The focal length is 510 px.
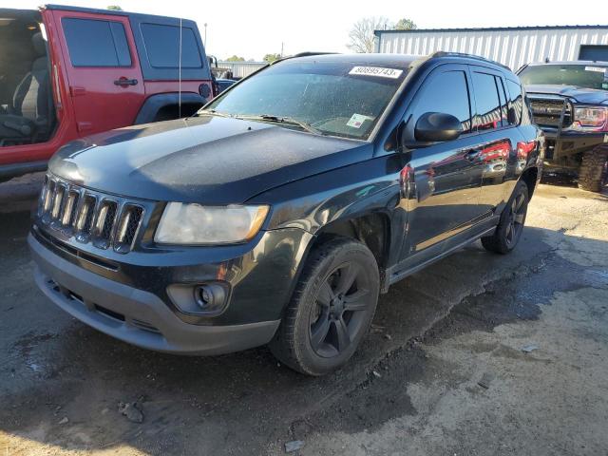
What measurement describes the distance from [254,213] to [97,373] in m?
1.35

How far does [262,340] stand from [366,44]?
5592 cm

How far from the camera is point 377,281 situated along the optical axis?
9.96ft

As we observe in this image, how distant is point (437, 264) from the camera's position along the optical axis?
191 inches

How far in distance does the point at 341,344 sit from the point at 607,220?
561cm

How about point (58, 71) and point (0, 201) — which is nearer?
point (58, 71)

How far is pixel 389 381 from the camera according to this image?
2.91 metres

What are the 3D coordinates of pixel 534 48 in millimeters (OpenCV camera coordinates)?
(8402, -6531, 18609)

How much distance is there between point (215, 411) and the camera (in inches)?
101

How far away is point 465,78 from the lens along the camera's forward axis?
152 inches

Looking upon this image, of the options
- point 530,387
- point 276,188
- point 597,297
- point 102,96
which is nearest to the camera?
point 276,188

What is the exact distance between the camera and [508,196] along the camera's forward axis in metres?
4.68

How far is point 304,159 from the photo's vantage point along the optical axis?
2594mm

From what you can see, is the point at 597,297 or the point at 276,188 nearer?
the point at 276,188

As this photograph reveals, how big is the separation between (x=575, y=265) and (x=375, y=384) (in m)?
3.22

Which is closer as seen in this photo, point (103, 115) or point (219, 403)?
point (219, 403)

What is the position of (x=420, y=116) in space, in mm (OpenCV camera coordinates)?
(732, -702, 3209)

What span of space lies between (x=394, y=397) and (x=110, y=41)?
476 centimetres

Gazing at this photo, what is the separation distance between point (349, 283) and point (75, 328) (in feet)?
5.79

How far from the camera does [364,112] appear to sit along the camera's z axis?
10.4 ft

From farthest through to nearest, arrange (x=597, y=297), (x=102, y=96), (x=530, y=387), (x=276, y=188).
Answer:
(x=102, y=96)
(x=597, y=297)
(x=530, y=387)
(x=276, y=188)

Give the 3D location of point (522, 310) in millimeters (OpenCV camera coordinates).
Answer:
(1718, 645, 4004)

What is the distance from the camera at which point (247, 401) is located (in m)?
2.66
